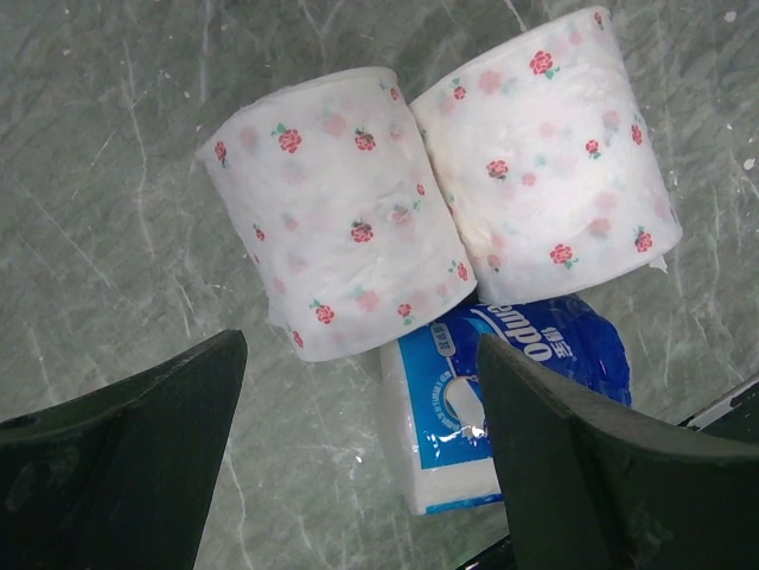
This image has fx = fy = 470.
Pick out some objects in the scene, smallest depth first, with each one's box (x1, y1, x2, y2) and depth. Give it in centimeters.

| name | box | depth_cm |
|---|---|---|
| floral toilet paper roll | [198, 68, 476, 361] | 19.3 |
| floral toilet paper roll | [412, 8, 682, 305] | 20.4 |
| blue white tissue pack | [380, 296, 631, 514] | 21.2 |

